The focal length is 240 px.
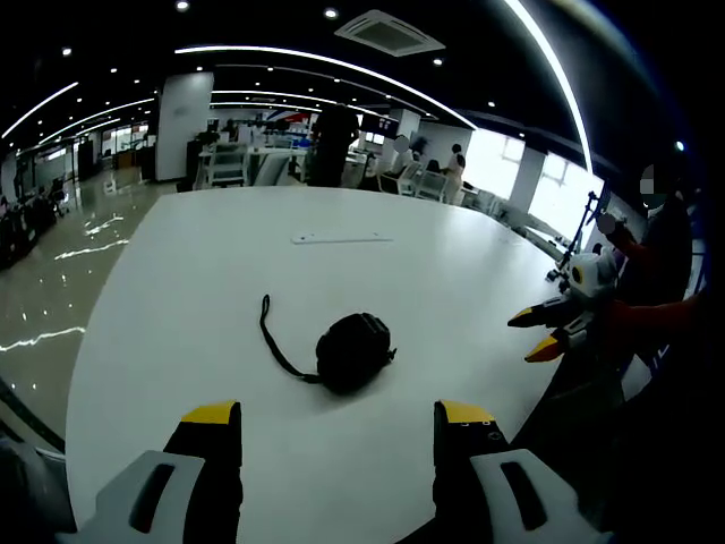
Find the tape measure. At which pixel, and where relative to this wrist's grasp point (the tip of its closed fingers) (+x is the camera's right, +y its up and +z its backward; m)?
(354, 349), offset (0.005, -0.005, -0.127)

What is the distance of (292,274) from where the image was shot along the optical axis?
453 millimetres

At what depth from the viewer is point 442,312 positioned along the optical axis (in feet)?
1.457

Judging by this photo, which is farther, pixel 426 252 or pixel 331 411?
pixel 426 252

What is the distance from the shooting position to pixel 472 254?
770mm

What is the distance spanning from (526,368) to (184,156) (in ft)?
19.456

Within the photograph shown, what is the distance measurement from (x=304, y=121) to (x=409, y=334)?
6926 millimetres

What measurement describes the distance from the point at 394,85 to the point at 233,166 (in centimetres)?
426.0

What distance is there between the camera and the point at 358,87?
4.490 m

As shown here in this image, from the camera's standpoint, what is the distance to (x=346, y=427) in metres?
0.234

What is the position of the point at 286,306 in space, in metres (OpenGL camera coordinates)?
(-0.096, -0.030, -0.377)

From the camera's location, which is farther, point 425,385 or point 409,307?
point 409,307

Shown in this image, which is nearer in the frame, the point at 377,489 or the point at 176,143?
the point at 377,489

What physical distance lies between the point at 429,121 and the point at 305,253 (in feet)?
24.708

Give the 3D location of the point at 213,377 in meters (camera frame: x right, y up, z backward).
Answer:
(-0.160, -0.109, -0.245)

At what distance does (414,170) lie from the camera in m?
2.842

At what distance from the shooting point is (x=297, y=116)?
17.340 feet

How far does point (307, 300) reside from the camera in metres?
0.399
